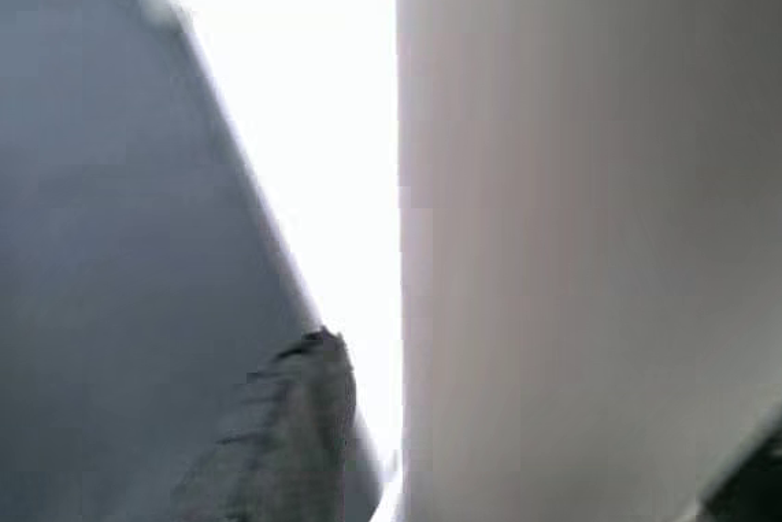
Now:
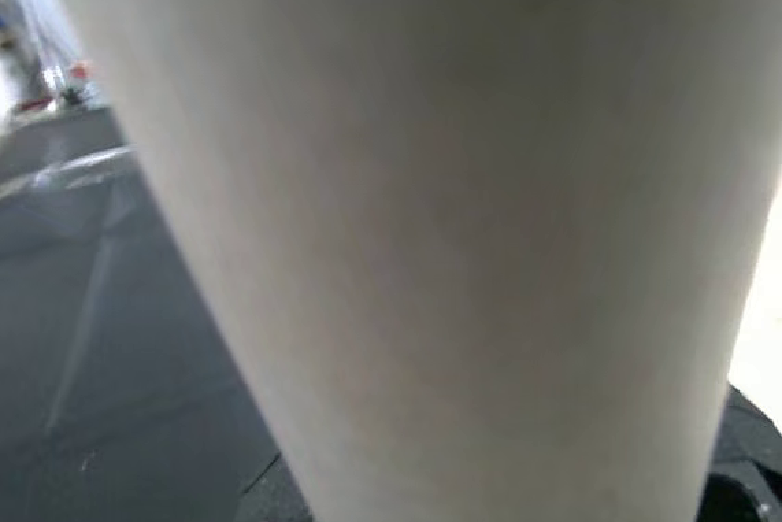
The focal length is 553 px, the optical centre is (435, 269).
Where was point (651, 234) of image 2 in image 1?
out of view
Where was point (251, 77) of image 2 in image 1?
out of view
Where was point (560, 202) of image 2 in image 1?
out of view
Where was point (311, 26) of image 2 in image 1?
out of view
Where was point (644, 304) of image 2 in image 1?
out of view
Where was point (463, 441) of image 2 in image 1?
out of view
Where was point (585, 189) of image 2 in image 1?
out of view
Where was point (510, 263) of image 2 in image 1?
out of view
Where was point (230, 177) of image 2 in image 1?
out of view
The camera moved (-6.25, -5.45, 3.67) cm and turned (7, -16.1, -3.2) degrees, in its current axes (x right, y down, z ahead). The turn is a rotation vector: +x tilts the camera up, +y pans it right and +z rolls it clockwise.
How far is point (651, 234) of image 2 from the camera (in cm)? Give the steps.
Match in image 1: out of view, so can't triangulate
Depth by eye ≈ 4.4 cm
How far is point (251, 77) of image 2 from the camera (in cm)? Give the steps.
Match in image 1: out of view, so can't triangulate
Depth by eye ≈ 3.9 cm
